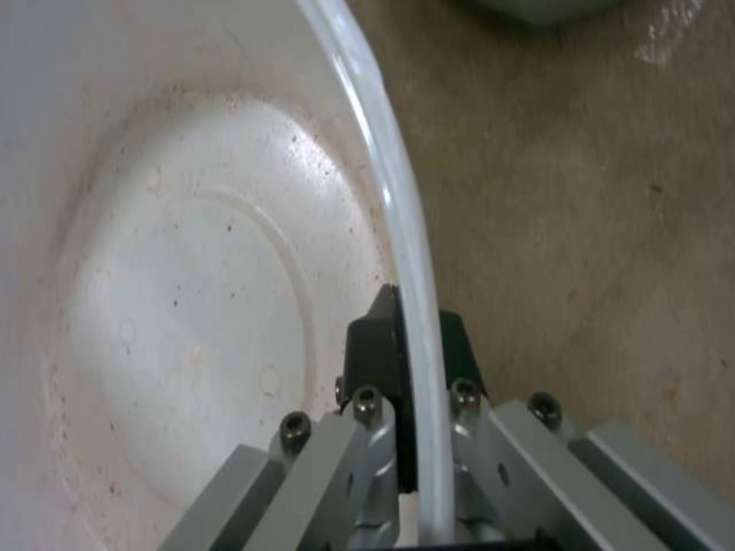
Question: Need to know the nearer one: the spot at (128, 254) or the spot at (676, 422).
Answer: spot at (128, 254)

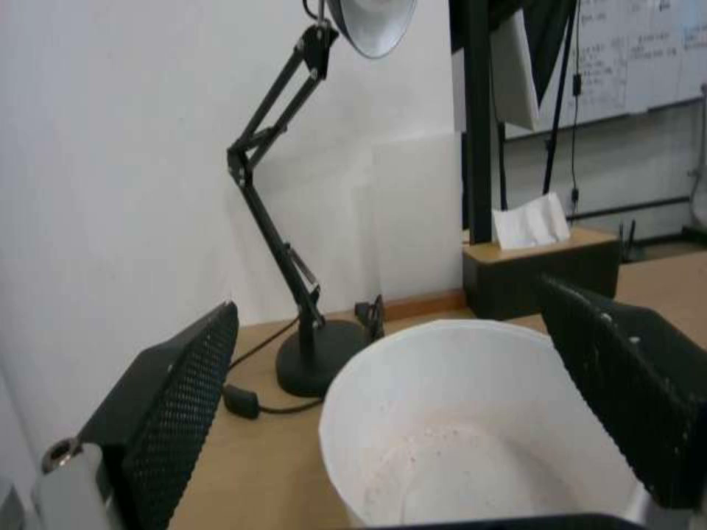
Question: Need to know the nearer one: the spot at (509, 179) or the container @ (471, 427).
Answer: container @ (471, 427)

